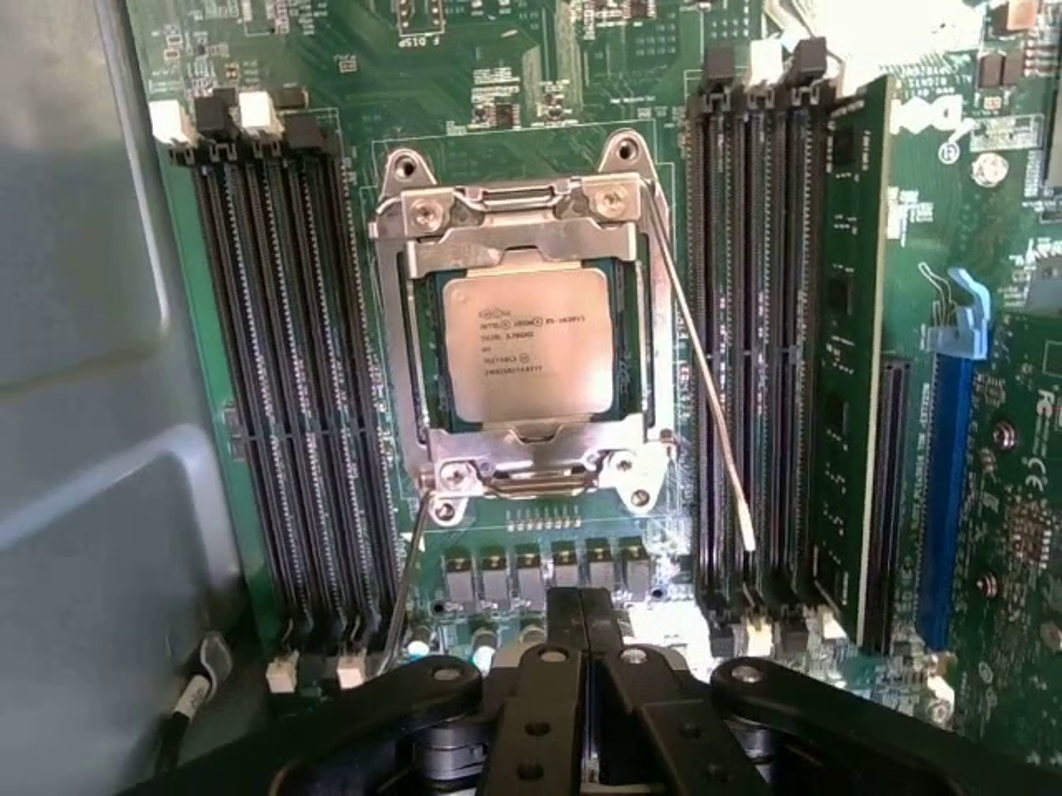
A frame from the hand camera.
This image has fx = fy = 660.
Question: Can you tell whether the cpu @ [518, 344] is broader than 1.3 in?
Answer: Yep

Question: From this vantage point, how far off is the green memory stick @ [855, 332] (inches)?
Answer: 6.0 in

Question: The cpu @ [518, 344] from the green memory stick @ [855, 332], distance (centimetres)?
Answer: 8.1 cm

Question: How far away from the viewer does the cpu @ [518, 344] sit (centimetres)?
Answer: 17.0 cm

